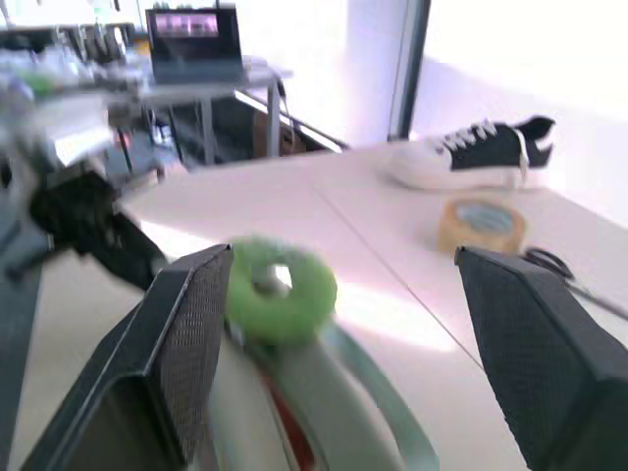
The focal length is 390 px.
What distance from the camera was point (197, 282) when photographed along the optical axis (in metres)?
0.076

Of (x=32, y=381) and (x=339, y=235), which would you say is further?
(x=339, y=235)

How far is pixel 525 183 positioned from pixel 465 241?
0.805 ft

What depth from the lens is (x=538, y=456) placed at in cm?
6.8

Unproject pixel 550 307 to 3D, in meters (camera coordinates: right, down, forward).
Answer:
(0.042, 0.013, 0.066)

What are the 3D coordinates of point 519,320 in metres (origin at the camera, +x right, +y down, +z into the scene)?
(0.040, 0.016, 0.073)

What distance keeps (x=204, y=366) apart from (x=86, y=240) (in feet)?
0.676

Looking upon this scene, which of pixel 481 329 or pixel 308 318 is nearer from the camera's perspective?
pixel 481 329

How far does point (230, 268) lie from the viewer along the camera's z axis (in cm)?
10.1

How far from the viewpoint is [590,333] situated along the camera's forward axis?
62 mm

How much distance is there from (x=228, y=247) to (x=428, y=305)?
34.8 cm

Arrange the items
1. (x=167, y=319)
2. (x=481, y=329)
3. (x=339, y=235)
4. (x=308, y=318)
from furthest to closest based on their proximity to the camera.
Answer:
1. (x=339, y=235)
2. (x=308, y=318)
3. (x=481, y=329)
4. (x=167, y=319)

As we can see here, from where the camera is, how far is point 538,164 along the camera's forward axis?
66.4cm

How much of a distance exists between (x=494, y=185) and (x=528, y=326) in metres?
0.636

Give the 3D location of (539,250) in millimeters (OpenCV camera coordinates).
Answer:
(294, 20, 490)

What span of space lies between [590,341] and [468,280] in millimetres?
37

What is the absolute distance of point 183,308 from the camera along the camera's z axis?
2.70 inches

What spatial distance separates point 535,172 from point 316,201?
40.0cm

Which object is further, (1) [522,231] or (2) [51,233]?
(1) [522,231]

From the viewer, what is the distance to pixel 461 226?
48.4 centimetres

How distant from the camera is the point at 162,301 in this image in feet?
0.223

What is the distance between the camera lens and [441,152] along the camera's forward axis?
2.013 ft

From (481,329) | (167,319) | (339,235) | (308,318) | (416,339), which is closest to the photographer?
(167,319)
